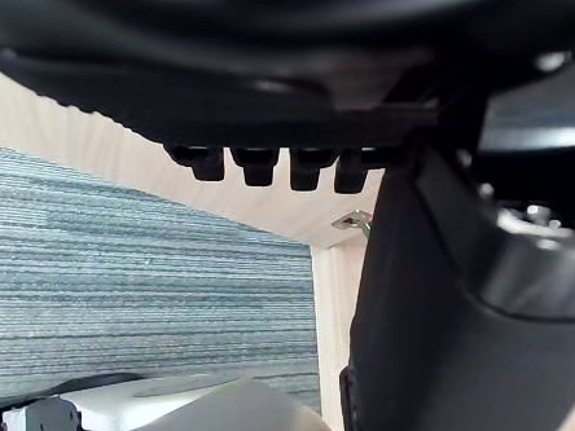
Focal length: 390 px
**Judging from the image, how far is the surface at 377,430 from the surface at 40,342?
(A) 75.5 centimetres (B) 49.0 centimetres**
(B)

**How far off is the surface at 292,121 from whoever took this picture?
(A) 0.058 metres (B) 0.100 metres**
(A)

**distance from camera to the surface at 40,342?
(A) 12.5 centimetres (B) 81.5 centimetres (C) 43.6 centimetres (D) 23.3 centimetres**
(C)

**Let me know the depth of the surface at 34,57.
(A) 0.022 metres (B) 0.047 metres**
(B)

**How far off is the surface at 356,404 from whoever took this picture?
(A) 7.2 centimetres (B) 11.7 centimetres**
(A)

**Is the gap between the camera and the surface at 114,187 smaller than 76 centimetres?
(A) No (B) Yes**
(B)

